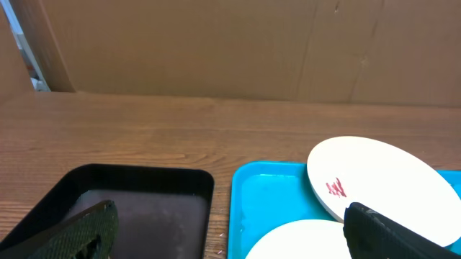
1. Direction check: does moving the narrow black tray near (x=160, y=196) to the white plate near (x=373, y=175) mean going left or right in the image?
Right.
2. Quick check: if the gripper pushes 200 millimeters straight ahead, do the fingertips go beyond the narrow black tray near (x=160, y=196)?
Yes.
